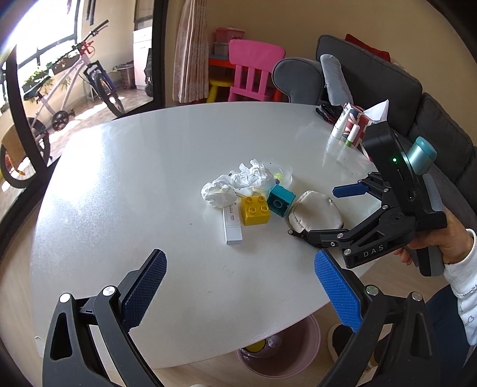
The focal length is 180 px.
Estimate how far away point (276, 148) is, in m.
0.35
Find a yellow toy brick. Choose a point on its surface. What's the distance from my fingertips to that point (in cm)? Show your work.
Where the fingertips would meet: at (240, 249), depth ~ 13.1 cm
Yellow toy brick: at (254, 208), depth ~ 22.3 cm
Forward = object depth - fingertip depth = 22.3 - 13.1 = 9.2 cm
Right of the fingertips ~ 1.6 cm
Down from the fingertips ~ -2.6 cm
Total distance = sqrt(forward**2 + right**2 + down**2) = sqrt(9.2**2 + 1.6**2 + (-2.6)**2) = 9.7 cm
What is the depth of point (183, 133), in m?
0.35
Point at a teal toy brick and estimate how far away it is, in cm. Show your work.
Location: (280, 198)
Edge pixels: (269, 194), (289, 206)
Size in the image = sqrt((289 - 269)**2 + (206 - 194)**2) = 23 px
Physical size ~ 3.1 cm
Depth = focal length * physical size / size in the image = 180 * 3.1 / 23 = 24.3 cm
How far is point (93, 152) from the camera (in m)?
0.29
